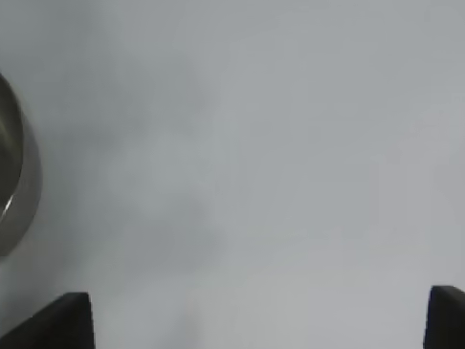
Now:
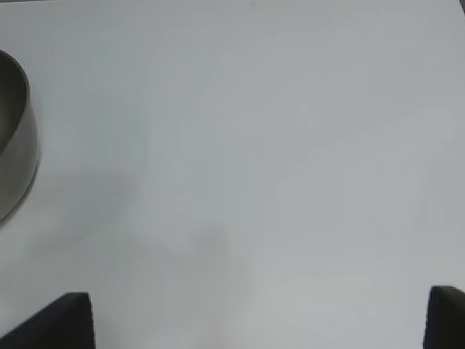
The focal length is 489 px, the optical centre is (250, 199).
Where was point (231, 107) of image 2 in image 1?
[234, 88]
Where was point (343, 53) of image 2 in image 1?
[358, 7]
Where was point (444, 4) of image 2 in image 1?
out of view
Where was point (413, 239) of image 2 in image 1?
[412, 254]
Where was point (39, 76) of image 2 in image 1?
[24, 42]
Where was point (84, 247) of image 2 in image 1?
[101, 262]
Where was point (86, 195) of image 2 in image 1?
[95, 203]
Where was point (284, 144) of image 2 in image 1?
[290, 139]
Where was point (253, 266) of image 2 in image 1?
[260, 283]
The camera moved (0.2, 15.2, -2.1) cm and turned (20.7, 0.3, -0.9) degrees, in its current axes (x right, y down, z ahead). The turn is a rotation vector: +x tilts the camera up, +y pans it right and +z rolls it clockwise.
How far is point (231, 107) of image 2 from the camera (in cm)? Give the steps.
Same point in image 1: (234, 88)
Lens distortion: small
With the camera's turn undone = (234, 88) rotated by (-20.7, -0.3, 0.9) degrees = (232, 267)
Shift in y = 267 - 107 = 160 px
Pixels from centre = 267 - 199 = 68 px
Depth = (focal length * move down - pixels from centre * move ahead) / shift = (489 * 15.2 - 68 * (-2.1)) / 160 = (7432.8 - (-142.8)) / 160 = 7575.6 / 160 = 47.3 cm
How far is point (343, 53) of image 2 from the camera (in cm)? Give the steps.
Same point in image 1: (358, 7)
Lens distortion: small
With the camera's turn undone = (358, 7) rotated by (-20.7, -0.3, 0.9) degrees = (349, 194)
Shift in y = 194 - 53 = 141 px
Pixels from centre = 194 - 199 = -5 px
Depth = (focal length * move down - pixels from centre * move ahead) / shift = (489 * 15.2 - (-5) * (-2.1)) / 141 = (7432.8 - 10.5) / 141 = 7422.3 / 141 = 52.6 cm
